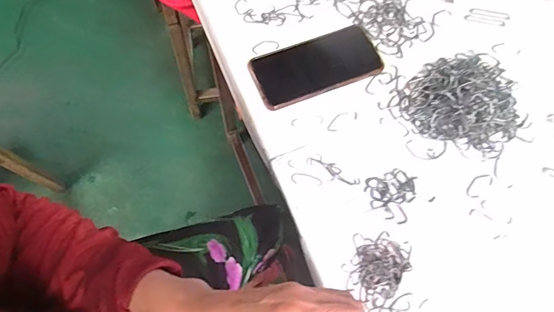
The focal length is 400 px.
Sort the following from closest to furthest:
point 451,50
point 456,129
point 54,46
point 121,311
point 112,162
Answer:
point 121,311 < point 456,129 < point 451,50 < point 112,162 < point 54,46

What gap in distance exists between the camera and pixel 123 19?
1.499 metres

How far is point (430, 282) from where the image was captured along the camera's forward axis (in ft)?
1.466

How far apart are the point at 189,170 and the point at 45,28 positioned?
80.0 cm

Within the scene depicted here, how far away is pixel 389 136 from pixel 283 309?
0.318 m

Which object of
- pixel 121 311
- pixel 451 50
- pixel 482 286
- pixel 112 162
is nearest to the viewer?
pixel 121 311

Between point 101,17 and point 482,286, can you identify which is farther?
point 101,17

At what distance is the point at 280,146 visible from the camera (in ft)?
1.628

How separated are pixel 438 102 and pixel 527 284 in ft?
0.761

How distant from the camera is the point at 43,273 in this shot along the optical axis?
0.310 meters

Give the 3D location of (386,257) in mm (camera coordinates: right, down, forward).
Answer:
(124, 114, 454)

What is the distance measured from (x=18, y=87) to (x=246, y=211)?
113.3 centimetres

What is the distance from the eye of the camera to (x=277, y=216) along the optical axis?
2.449ft

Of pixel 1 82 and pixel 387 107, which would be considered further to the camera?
pixel 1 82

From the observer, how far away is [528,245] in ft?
1.532

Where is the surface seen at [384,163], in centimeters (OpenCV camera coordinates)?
(13.2, 0.9, 49.5)

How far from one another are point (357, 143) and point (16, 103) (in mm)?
1319

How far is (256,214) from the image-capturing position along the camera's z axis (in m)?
0.744

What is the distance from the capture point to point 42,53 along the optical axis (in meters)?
1.469

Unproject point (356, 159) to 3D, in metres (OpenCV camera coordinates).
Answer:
(0.097, 0.004, 0.496)

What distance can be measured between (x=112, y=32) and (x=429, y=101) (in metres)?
1.318

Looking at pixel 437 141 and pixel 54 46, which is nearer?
pixel 437 141

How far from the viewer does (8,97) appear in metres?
1.381
